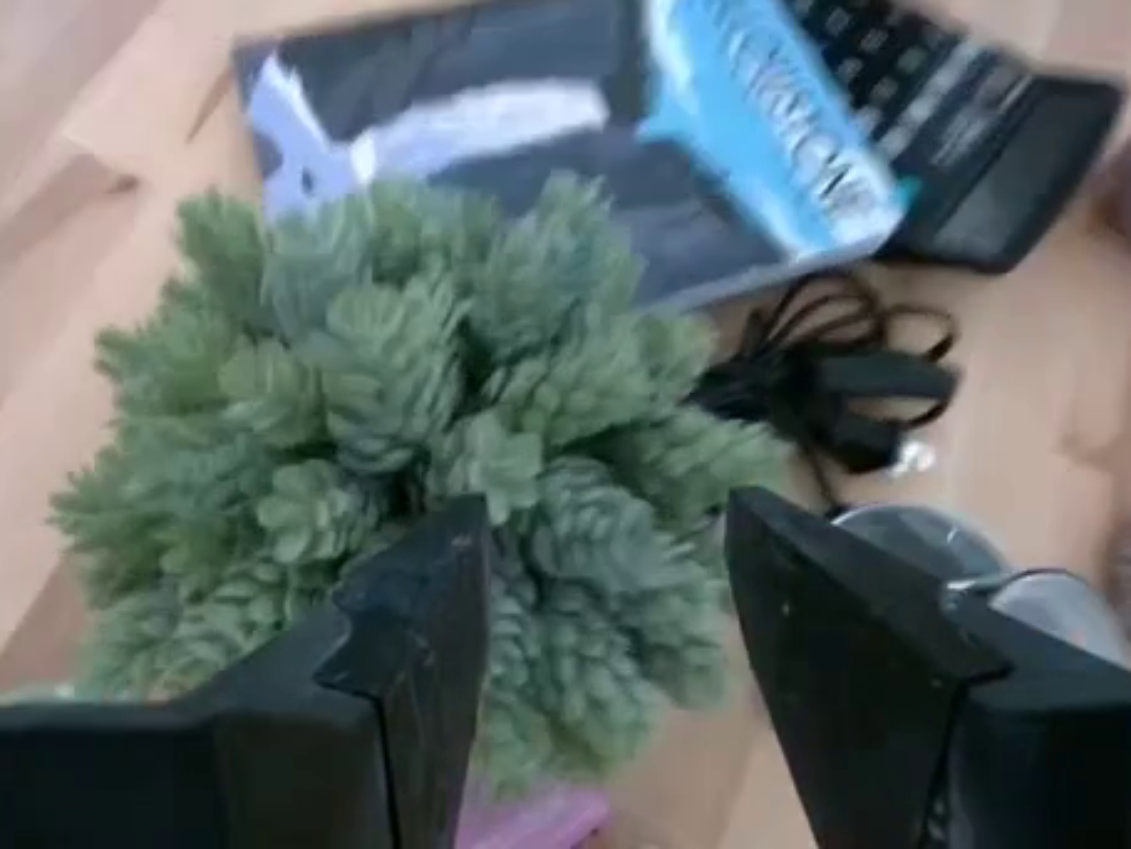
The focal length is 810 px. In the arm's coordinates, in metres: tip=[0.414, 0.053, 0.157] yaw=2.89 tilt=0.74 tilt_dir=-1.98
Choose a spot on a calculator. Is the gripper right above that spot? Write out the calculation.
Calculator: pixel (990, 127)
Going straight down, the gripper lands at: (545, 592)
Offset right in the picture ≈ 0.189 m
Offset up in the picture ≈ 0.191 m
Picture right, in the arm's axes = (cos(yaw), sin(yaw)) = (cos(2.89), sin(2.89)) = (-0.969, 0.249)
Picture up, in the arm's axes = (-sin(yaw), cos(yaw)) = (-0.249, -0.969)
Move = offset right · picture right + offset up · picture up = 0.189 · (-0.969, 0.249) + 0.191 · (-0.249, -0.969) = (-0.231, -0.138) m
Target = tip + move = (0.414, 0.053) + (-0.231, -0.138) = (0.183, -0.085) m
Length of the move = √((-0.231)² + (-0.138)²) = 0.269 m
Lined up (within 0.02 m)? 0.269 ≥ 0.02, so no
